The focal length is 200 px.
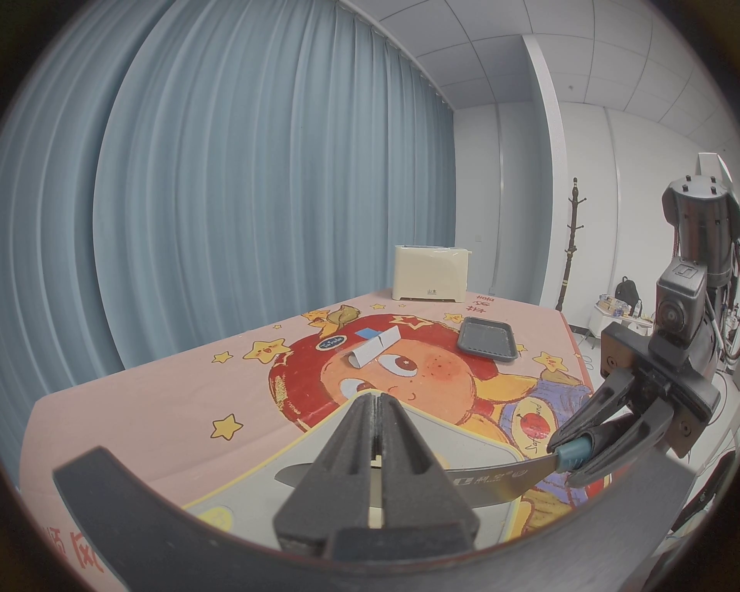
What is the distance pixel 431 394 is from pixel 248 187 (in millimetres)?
937

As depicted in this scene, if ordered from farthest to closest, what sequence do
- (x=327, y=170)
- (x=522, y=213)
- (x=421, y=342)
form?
1. (x=522, y=213)
2. (x=327, y=170)
3. (x=421, y=342)

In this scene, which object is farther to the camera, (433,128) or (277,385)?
(433,128)

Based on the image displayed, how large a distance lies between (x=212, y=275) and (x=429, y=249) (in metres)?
0.796

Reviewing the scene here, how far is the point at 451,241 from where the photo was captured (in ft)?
8.669

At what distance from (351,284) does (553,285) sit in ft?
4.878

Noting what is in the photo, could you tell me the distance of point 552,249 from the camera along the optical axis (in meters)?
1.127

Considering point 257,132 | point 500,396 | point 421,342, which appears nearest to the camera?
point 500,396

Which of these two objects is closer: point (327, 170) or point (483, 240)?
point (327, 170)

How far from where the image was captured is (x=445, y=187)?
221.9 cm

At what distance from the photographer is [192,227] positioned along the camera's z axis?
588 millimetres

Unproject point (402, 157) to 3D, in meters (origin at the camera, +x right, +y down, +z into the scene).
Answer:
(0.278, -1.139, 1.459)

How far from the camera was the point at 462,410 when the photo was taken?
0.201 meters

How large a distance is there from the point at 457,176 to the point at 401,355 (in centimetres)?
302.8

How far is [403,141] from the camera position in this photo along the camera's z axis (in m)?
1.435

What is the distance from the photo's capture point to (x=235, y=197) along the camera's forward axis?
0.691 metres

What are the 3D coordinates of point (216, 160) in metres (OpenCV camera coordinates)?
(-0.597, -0.522, 0.571)

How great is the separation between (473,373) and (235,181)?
100.7 cm

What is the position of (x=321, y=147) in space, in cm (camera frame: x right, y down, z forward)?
(-25.2, -77.1, 89.9)

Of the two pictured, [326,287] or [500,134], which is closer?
[326,287]

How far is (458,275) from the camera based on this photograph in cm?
55.6

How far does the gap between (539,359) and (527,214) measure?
2.705 metres

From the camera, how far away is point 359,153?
43.37 inches
